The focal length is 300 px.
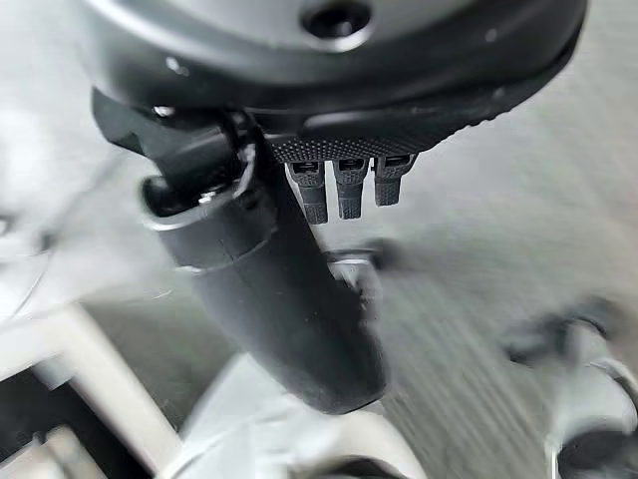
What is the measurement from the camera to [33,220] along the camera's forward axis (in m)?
0.850

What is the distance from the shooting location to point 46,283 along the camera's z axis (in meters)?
0.877

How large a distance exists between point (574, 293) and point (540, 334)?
9.9 centimetres

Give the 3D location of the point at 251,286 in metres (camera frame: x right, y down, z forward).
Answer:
(-0.016, 0.009, 0.072)

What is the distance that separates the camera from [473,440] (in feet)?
2.156

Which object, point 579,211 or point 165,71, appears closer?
point 165,71

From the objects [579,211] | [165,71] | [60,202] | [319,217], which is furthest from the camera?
[60,202]

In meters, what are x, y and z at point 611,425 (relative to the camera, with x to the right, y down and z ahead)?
(0.302, 0.180, 0.299)

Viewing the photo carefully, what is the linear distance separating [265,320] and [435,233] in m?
0.588

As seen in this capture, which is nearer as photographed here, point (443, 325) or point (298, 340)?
point (298, 340)

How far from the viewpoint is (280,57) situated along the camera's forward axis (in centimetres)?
4.4

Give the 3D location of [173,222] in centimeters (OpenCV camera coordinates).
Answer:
(-2.9, -0.6, 6.1)

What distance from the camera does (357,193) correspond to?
151mm

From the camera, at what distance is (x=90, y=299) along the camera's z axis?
84.6cm

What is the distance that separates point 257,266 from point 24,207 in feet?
3.729

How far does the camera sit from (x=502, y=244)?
0.582 m

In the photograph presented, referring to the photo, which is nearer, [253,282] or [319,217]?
[253,282]

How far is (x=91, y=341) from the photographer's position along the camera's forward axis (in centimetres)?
75.3

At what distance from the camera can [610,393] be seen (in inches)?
13.69

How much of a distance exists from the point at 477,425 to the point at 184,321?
730 millimetres

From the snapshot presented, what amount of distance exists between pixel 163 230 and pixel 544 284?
0.698 meters

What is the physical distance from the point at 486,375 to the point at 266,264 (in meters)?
0.719

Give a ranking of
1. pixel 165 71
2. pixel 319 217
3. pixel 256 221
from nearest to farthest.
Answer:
1. pixel 165 71
2. pixel 256 221
3. pixel 319 217
